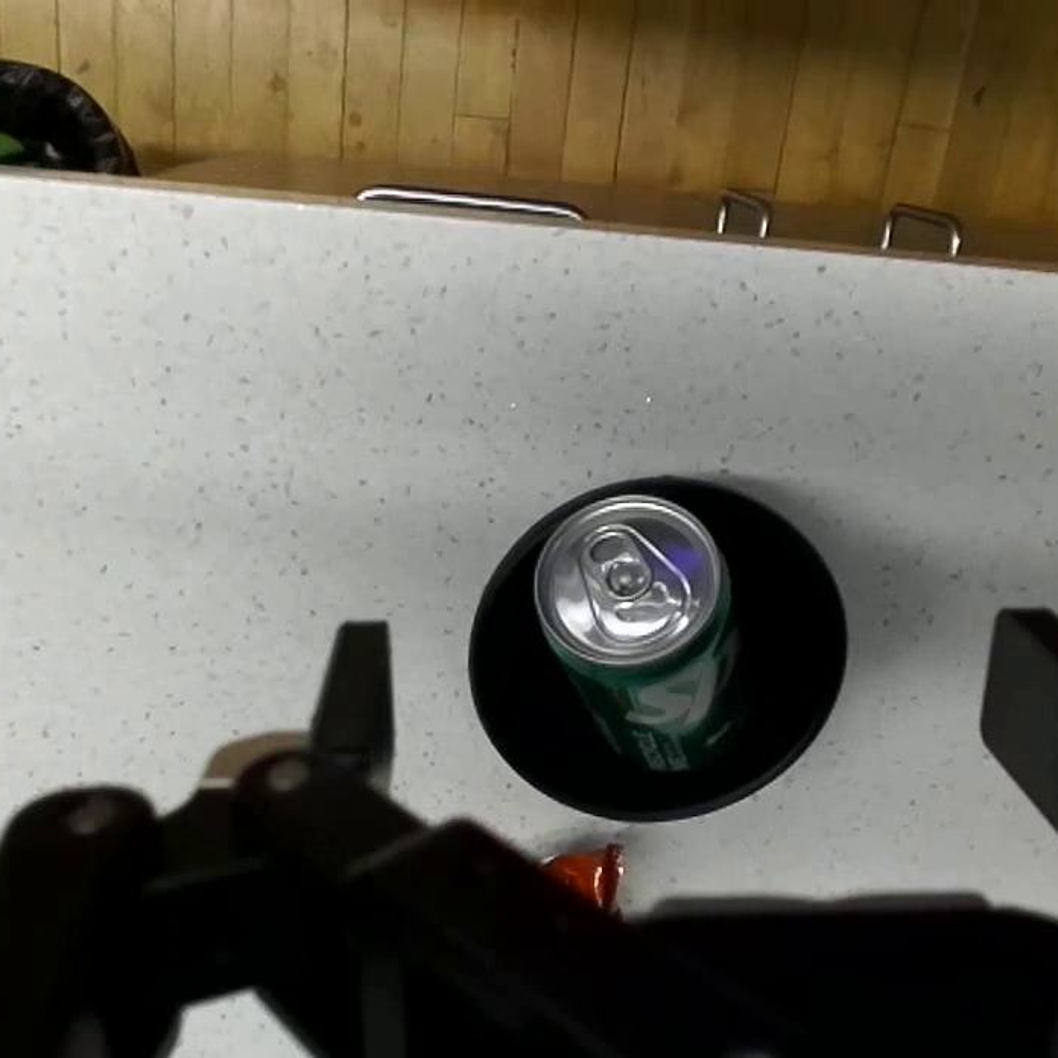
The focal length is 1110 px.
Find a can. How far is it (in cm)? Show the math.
Position in the image: (630, 579)
Opposite edges: (569, 673), (729, 593)
Size in pixels = √((729 - 569)² + (673 - 593)²) = 179 px
Physical size ≈ 5.0 cm
Depth = focal length · physical size / size in pixels = 1110 · 5.0 / 179 = 31.0 cm
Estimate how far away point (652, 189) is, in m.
1.186
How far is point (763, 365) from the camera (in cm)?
38.4
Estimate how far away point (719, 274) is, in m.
0.373
